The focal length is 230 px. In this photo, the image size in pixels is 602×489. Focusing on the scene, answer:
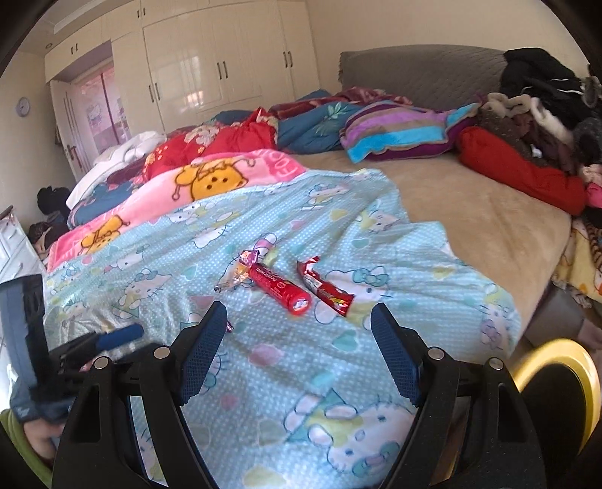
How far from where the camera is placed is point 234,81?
6.856 feet

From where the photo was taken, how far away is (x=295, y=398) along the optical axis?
0.591 ft

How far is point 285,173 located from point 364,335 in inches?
18.72

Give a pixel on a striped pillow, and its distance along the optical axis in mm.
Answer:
[395, 130], 601 mm

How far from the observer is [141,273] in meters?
0.37

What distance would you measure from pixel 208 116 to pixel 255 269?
8.708ft

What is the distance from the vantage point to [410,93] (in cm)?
121.3

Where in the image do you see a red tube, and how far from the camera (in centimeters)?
(280, 289), 26.9 centimeters

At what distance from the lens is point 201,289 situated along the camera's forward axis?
32.5 centimetres

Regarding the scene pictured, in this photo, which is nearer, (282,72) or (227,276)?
(227,276)

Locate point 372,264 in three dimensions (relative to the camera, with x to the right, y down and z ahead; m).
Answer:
(0.101, 0.024, 0.306)

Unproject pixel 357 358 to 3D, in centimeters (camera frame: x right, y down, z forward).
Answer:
(5.9, 11.3, 21.0)

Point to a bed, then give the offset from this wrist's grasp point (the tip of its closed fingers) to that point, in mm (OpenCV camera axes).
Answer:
(470, 211), offset (366, -113, 261)

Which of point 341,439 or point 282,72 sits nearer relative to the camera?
point 341,439

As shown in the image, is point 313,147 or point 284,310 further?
point 313,147

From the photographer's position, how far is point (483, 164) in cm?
50.5

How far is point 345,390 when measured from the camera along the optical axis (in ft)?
0.60

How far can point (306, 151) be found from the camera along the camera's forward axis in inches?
31.99

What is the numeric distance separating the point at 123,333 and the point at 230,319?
0.14 m

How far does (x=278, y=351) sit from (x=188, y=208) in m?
0.46
